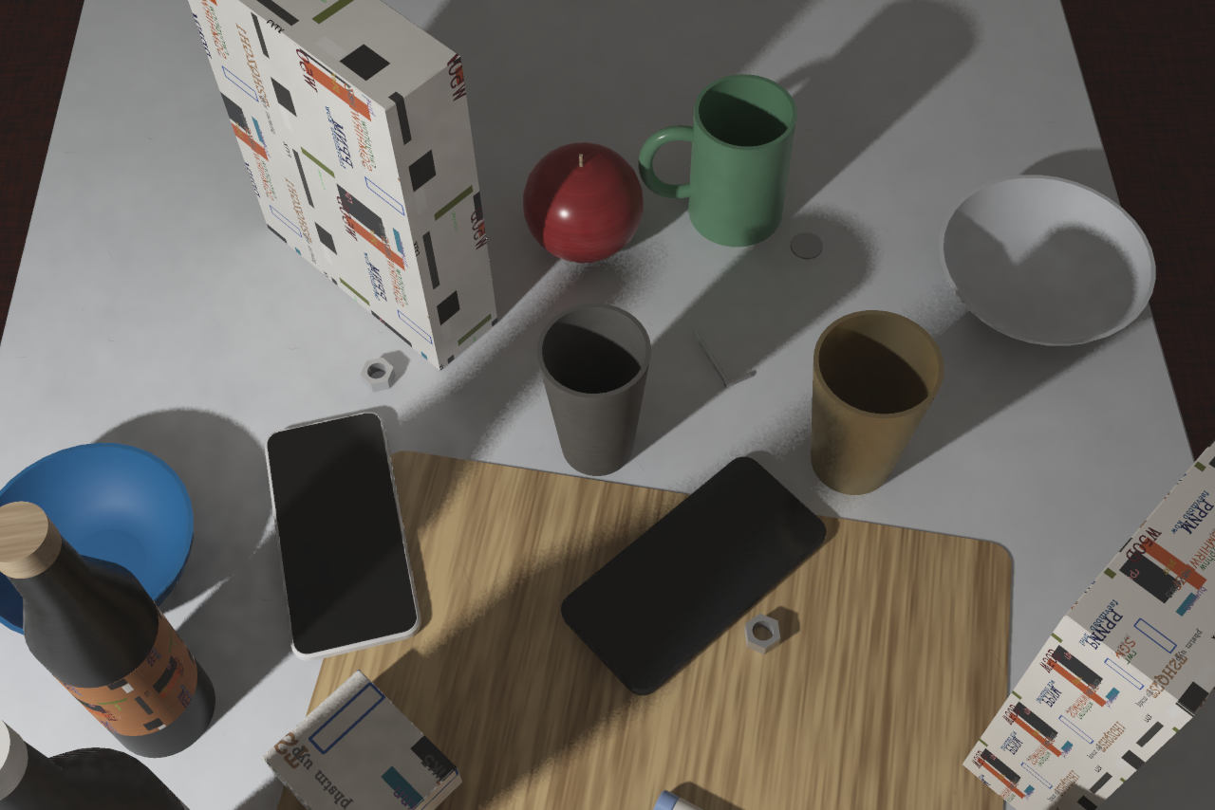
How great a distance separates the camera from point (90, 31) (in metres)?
1.10

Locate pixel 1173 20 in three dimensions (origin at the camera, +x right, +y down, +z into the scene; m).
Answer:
(0.976, -0.663, 2.371)

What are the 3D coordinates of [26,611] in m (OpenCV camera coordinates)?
(-0.277, 0.098, 0.655)

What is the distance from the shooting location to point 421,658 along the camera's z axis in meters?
0.82

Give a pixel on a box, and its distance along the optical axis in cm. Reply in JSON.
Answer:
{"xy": [362, 756], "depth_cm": 75.7}

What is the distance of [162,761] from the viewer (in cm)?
78.7

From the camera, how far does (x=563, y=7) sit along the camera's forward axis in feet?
3.63

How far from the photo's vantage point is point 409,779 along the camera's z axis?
0.75 metres

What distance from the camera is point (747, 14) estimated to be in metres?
1.10

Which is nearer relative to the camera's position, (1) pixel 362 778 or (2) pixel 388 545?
(1) pixel 362 778

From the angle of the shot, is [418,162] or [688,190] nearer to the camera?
[418,162]

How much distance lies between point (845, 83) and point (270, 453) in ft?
1.70

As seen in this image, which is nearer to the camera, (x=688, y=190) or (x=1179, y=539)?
(x=1179, y=539)

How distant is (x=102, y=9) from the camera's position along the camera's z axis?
3.648 ft

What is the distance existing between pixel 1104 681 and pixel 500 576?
371mm

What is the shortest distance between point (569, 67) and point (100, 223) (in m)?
0.37

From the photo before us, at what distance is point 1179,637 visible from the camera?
23.23 inches

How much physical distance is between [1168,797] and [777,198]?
1.476 ft
